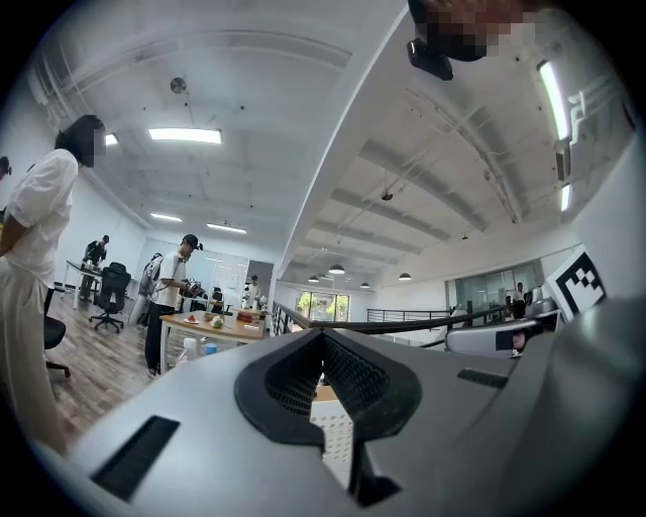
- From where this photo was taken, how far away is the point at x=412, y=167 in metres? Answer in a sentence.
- The distance from the camera to the point at x=412, y=167 is 1.99 m.
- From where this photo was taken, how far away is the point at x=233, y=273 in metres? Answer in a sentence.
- The distance from the camera to the point at x=233, y=273 is 4.69 m.
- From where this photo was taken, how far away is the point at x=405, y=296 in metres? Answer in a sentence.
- The distance from the camera to the point at x=405, y=296 is 6.36 m.
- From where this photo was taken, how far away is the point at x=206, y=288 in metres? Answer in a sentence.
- The distance from the camera to the point at x=206, y=288 is 4.22 m.
